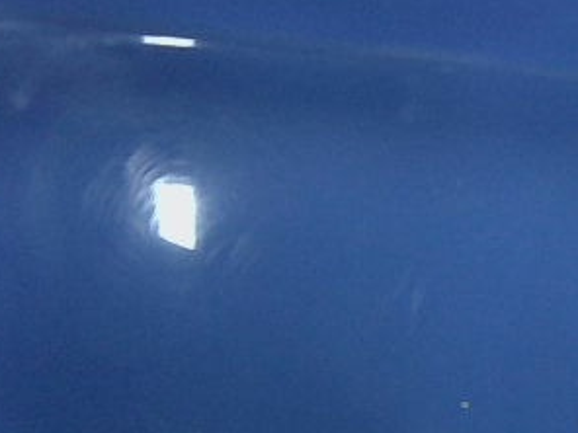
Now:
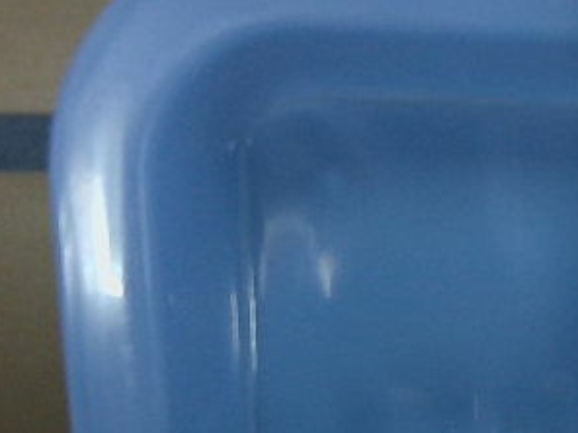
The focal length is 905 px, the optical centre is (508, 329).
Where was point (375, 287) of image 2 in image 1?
[90, 229]
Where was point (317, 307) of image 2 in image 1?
[26, 244]
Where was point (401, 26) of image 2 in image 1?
out of view
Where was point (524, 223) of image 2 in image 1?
[256, 173]
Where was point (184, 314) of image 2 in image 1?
out of view
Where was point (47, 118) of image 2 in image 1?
out of view
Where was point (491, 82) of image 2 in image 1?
[197, 7]
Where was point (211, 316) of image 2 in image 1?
out of view
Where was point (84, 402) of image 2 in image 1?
out of view
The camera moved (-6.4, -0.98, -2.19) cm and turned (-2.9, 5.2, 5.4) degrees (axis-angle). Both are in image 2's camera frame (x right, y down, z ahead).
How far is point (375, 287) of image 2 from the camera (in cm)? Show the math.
Match in image 1: (90, 229)
Lens distortion: small
Without the rotation = (90, 229) rotated by (2.9, -5.2, -5.4) degrees = (-28, 222)
Parallax in x = -28 − 375 = -403 px
Pixels from centre = -28 − 508 = -536 px
Depth = (focal length × move right − pixels from centre × move ahead) / parallax = (905 × (-6.4) − (-536) × (-2.19)) / (-403) = (-5792 − 1173.84) / (-403) = -6965.84 / (-403) = 17.3 cm
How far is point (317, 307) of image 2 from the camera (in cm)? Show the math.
Match in image 1: (26, 244)
Lens distortion: small
Without the rotation = (26, 244) rotated by (2.9, -5.2, -5.4) degrees = (-96, 244)
Parallax in x = -96 − 317 = -413 px
Pixels from centre = -96 − 508 = -604 px
Depth = (focal length × move right − pixels from centre × move ahead) / parallax = (905 × (-6.4) − (-604) × (-2.19)) / (-413) = (-5792 − 1322.76) / (-413) = -7114.76 / (-413) = 17.2 cm
